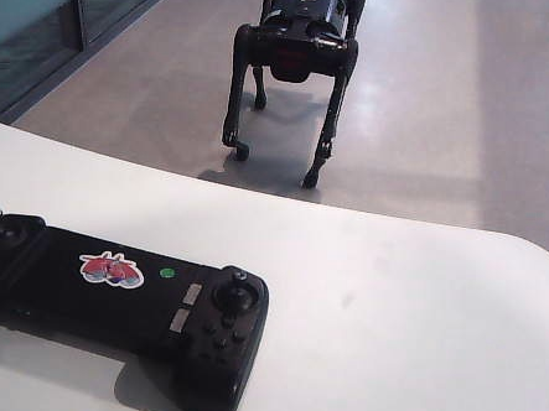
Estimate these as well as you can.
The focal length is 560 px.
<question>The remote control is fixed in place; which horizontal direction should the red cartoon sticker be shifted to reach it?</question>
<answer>left</answer>
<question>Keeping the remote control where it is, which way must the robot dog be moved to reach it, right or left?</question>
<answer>left</answer>
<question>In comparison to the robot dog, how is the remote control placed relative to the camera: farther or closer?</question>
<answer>closer</answer>
